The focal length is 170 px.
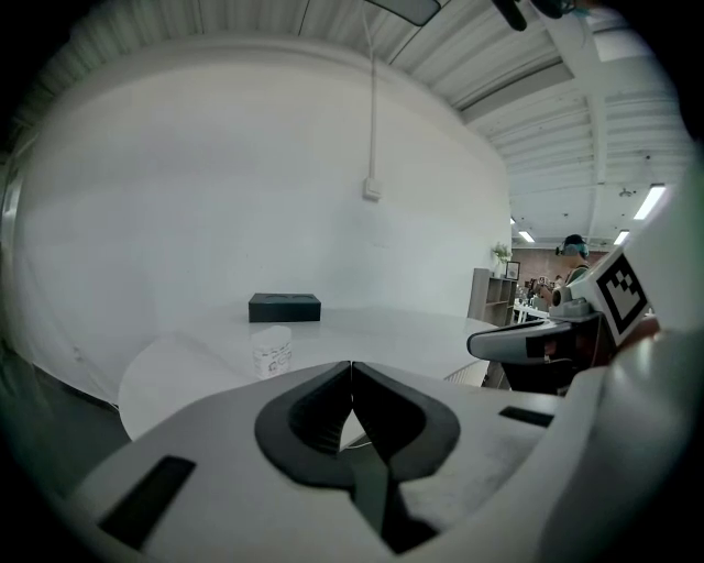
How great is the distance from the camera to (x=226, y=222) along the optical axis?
0.52 meters

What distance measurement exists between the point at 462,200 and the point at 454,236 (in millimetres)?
310

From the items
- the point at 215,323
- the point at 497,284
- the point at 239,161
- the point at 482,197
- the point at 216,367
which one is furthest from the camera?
the point at 497,284

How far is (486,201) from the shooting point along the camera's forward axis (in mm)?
1182

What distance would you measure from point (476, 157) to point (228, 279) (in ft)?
6.68

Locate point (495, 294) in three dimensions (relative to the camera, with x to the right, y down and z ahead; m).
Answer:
(1.367, 0.117, 1.287)

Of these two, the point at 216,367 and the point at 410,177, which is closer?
the point at 216,367

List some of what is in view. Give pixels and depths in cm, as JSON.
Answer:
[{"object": "container", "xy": [272, 353], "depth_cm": 24.2}]

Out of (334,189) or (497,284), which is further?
(497,284)

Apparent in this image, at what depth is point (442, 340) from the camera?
48.4cm

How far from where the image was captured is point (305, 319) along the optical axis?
1.807 ft

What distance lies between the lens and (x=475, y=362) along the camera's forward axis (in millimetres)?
340

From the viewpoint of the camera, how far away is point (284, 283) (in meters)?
0.64

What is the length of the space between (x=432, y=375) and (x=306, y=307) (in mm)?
420

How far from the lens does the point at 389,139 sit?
734 mm

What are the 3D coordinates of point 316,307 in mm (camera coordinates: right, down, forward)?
(-121, 88, 560)

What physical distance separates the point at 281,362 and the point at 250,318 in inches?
11.44

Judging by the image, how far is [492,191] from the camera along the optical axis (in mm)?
1224
